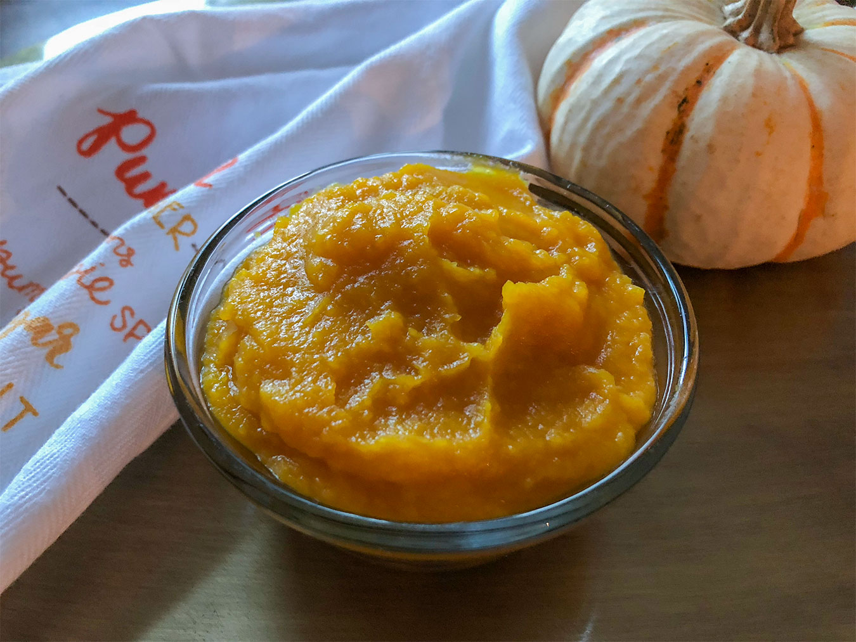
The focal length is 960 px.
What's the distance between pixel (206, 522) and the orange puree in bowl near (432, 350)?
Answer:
around 78 millimetres
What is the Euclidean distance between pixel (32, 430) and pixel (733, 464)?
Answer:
around 181 millimetres
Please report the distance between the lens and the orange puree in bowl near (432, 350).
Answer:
around 202 millimetres
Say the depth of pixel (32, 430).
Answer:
around 245 millimetres
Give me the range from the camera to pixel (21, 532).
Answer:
around 217 millimetres
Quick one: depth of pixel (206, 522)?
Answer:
around 236 millimetres
